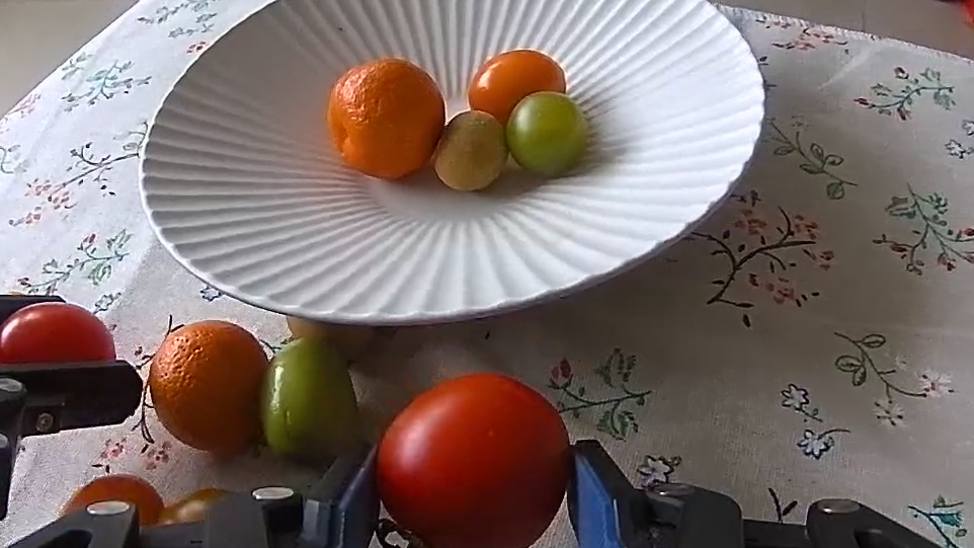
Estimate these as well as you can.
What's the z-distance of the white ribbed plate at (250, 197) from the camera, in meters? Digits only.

0.237

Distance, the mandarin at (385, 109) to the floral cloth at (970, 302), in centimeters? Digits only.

20.3

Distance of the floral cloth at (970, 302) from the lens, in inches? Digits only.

8.2

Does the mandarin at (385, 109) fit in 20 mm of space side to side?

No

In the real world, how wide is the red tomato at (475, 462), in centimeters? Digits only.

3.3

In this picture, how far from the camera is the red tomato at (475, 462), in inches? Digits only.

4.9

